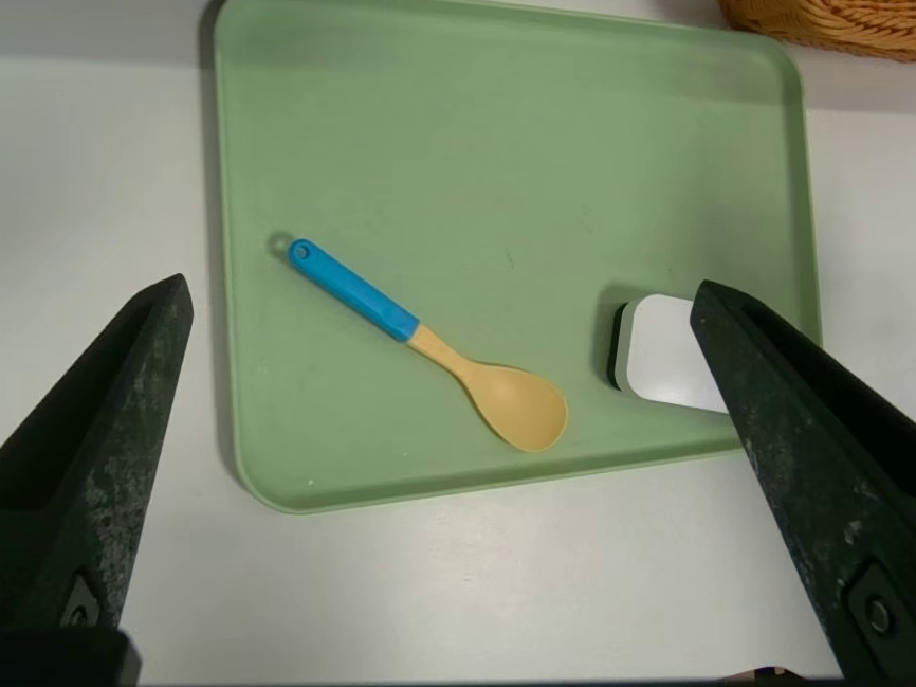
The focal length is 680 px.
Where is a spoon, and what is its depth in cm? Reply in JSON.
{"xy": [517, 400], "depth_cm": 37.9}
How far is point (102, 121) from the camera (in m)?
0.326
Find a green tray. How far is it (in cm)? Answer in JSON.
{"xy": [536, 159], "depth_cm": 39.9}
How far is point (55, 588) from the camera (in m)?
0.069
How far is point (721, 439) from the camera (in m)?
0.428
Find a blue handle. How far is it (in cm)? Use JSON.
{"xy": [339, 281], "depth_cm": 33.8}
